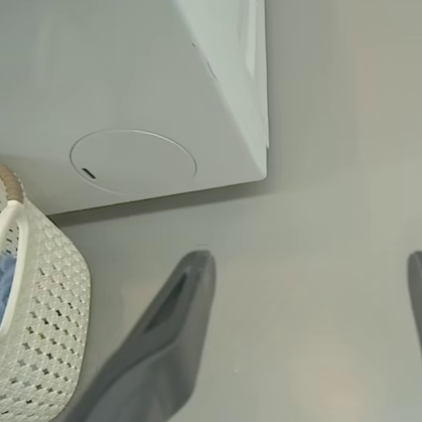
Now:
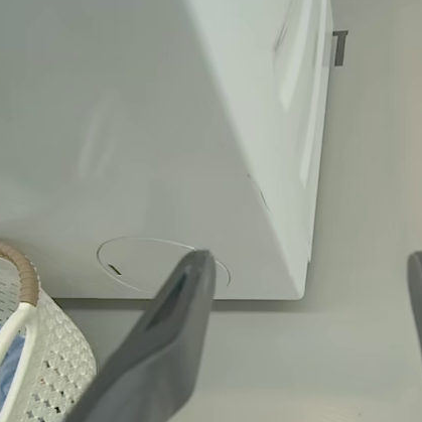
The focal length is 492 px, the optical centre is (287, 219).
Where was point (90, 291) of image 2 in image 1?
[72, 204]
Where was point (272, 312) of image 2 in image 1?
[239, 199]
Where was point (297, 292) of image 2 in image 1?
[261, 173]
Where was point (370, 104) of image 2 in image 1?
[309, 1]
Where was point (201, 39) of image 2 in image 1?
out of view
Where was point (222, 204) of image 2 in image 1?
[176, 85]
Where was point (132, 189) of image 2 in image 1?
[92, 81]
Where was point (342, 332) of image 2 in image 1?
[307, 205]
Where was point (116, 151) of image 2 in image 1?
[71, 41]
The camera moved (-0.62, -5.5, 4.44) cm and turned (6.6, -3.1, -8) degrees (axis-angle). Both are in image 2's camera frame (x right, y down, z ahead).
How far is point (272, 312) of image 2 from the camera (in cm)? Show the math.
Match in image 1: (239, 199)
Lens distortion: small
With the camera's turn undone = (239, 199) rotated by (-6.6, 3.1, 8) degrees = (265, 251)
Parallax in y = 251 − 312 = -61 px
Pixels from centre = 251 − 219 = 32 px
Depth = (focal length × move down − pixels from centre × move ahead) ÷ parallax = (492 × (-5.5) − 32 × 4.44) ÷ (-61) = (-2706 − 142.08) ÷ (-61) = -2848.08 ÷ (-61) = 46.7 cm
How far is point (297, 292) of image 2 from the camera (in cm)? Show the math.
Match in image 1: (261, 173)
Lens distortion: small
With the camera's turn undone = (261, 173) rotated by (-6.6, 3.1, 8) degrees = (290, 228)
Parallax in y = 228 − 292 = -64 px
Pixels from centre = 228 − 219 = 9 px
Depth = (focal length × move down − pixels from centre × move ahead) ÷ parallax = (492 × (-5.5) − 9 × 4.44) ÷ (-64) = (-2706 − 39.96) ÷ (-64) = -2745.96 ÷ (-64) = 42.9 cm
